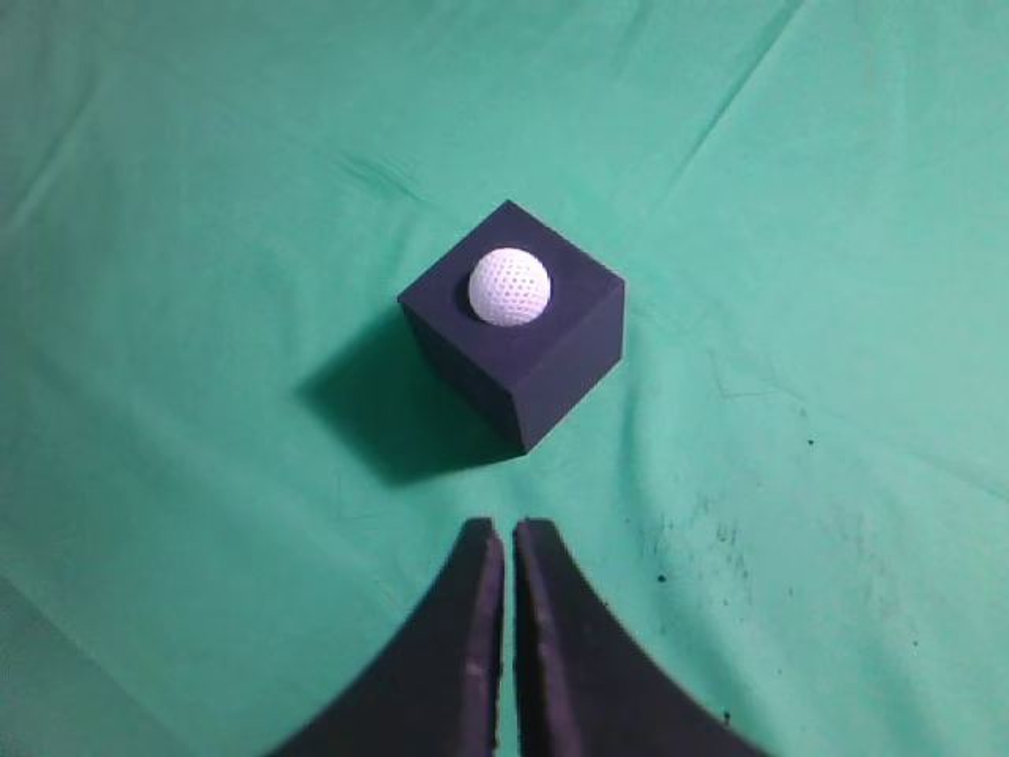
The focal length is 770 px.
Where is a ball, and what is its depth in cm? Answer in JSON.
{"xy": [510, 287], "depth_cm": 36.7}
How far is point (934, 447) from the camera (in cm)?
40.4
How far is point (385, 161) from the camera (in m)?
0.551
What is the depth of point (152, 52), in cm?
64.8
